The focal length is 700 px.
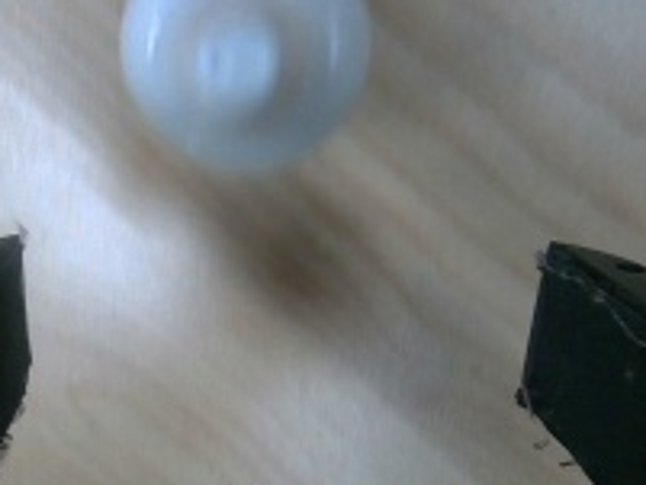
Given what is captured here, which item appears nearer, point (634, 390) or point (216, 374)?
point (634, 390)

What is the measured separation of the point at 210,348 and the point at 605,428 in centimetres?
8.0

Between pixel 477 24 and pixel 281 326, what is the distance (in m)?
0.069

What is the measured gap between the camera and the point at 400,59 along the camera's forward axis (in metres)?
0.134

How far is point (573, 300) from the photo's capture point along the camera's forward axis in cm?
9.8

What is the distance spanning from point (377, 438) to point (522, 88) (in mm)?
79

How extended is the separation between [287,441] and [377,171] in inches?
2.48

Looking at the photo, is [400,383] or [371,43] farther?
[400,383]

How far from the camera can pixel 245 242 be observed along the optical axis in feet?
0.463

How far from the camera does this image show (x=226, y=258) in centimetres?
14.2

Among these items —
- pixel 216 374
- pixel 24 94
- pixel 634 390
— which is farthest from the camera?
pixel 216 374

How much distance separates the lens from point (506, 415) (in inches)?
6.27

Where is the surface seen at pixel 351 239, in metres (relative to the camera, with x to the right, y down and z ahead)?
(0.005, -0.001, 0.144)

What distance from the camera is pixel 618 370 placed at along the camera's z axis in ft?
0.293

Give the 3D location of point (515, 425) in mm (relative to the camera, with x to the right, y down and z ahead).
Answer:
(41, 40, 160)

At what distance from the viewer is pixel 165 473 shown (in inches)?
6.10

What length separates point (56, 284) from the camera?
0.456 ft

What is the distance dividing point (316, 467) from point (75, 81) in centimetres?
9.8

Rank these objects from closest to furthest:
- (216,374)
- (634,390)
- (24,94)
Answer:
1. (634,390)
2. (24,94)
3. (216,374)

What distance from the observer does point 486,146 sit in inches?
5.56

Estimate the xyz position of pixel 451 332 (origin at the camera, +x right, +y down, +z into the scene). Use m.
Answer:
(0.026, 0.019, 0.152)

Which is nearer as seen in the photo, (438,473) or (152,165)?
(152,165)

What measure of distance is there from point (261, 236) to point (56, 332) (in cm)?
4.9
